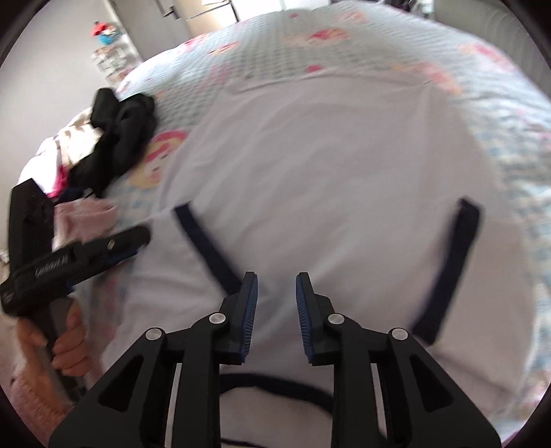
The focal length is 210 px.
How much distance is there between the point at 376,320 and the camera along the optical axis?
0.11 metres

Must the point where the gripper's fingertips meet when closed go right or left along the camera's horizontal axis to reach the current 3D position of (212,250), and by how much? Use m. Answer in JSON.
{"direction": "left", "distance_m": 0.051}

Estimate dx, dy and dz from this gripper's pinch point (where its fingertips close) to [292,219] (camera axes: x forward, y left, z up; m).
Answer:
(0.035, -0.012, 0.041)

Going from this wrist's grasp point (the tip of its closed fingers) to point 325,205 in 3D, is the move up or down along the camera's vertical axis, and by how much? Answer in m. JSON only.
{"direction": "up", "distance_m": 0.052}

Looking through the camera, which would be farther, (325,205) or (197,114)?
(197,114)

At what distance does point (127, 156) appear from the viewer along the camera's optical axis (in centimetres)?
26.3

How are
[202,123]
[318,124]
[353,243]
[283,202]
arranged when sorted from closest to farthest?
[353,243] < [283,202] < [318,124] < [202,123]

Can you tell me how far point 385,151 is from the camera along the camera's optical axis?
0.18m

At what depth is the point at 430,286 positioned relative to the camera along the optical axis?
0.11 metres

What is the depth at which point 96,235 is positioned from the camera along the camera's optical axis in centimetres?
19.9

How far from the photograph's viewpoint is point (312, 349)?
0.226 feet

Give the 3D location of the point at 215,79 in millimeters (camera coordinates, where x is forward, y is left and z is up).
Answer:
(405, 142, 348)

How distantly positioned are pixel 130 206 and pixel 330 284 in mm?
259

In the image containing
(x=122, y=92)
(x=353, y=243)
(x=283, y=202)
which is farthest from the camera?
(x=122, y=92)

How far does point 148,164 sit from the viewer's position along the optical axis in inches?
10.76

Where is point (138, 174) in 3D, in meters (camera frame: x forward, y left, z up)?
(0.268, 0.208, 0.076)

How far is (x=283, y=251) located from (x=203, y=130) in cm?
23.2

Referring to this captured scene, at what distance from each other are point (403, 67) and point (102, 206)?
1.882 ft

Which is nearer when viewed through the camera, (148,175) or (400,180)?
(400,180)

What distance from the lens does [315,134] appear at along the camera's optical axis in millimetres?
213

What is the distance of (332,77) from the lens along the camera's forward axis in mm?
282

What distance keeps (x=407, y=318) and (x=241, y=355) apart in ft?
0.32

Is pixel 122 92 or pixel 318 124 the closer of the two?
pixel 318 124

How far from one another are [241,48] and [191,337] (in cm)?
73.8

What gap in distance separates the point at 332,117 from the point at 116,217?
30.2cm

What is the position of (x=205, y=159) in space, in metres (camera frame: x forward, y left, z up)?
(0.237, 0.084, 0.079)

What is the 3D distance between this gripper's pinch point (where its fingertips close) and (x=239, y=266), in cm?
3.6
